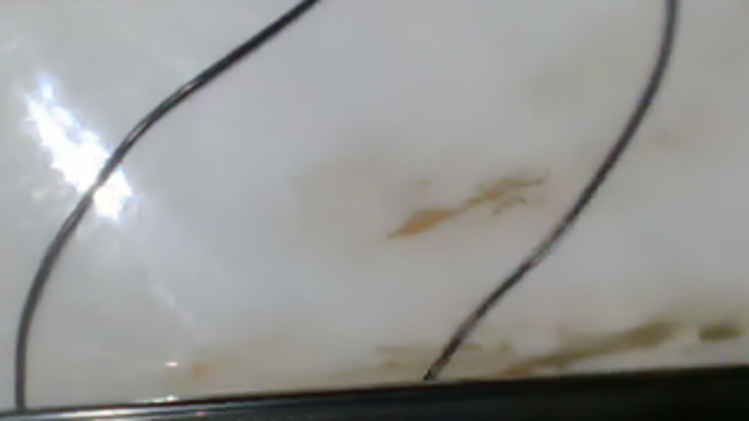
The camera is 11 in above the table.
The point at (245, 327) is 0 in above the table.
